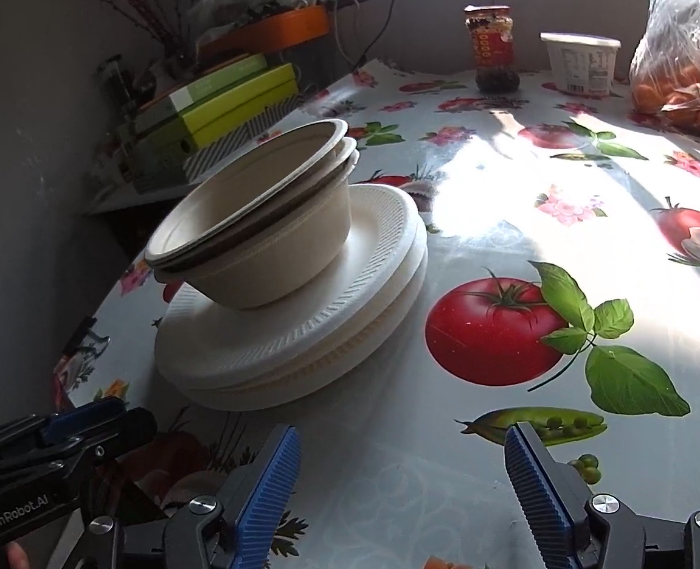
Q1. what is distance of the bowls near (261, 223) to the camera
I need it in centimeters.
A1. 14.8 centimeters.

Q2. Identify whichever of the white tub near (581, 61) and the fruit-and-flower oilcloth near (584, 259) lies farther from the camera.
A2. The white tub.

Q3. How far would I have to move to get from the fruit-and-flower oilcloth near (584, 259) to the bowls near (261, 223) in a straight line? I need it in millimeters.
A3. 168 millimeters.

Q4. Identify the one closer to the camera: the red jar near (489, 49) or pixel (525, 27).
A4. The red jar near (489, 49).

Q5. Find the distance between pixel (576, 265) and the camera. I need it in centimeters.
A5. 17.8 centimeters.

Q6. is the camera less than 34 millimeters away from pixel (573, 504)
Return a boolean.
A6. False

